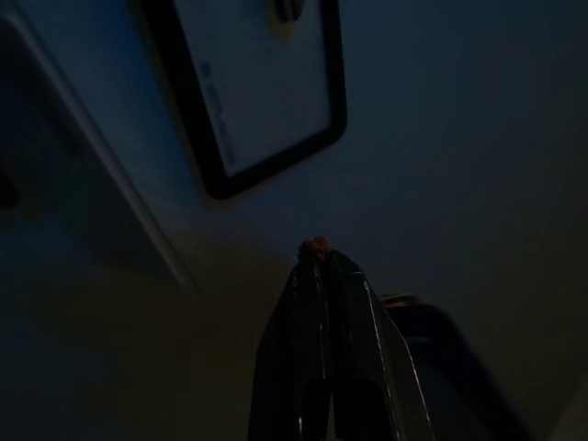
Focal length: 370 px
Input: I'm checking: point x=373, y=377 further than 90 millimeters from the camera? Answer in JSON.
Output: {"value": false}
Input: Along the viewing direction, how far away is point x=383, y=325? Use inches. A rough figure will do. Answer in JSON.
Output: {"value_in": 3}
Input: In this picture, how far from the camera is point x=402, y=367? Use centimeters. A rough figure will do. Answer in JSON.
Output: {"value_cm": 7}
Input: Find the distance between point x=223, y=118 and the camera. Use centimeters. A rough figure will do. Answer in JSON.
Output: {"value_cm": 11}
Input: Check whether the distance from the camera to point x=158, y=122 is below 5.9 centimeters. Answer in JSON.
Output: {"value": false}
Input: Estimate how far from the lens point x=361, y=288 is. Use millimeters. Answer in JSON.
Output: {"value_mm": 85}
